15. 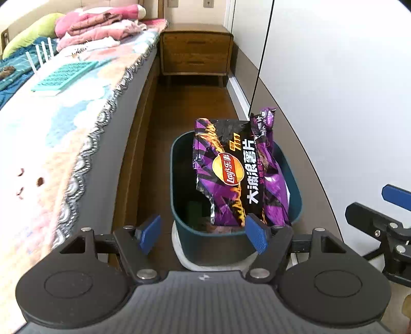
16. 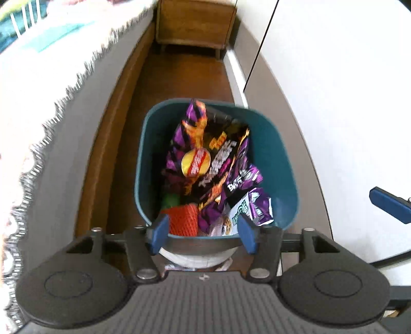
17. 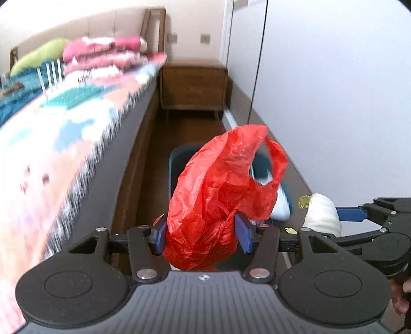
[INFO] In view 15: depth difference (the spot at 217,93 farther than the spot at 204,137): 98.4cm
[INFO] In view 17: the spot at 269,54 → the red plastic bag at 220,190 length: 83.1cm
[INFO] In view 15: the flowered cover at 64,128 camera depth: 33.5cm
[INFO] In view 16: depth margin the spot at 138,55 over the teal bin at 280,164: 38.5cm
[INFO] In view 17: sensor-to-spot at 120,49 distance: 87.1cm
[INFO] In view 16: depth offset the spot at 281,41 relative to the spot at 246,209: 23.5cm
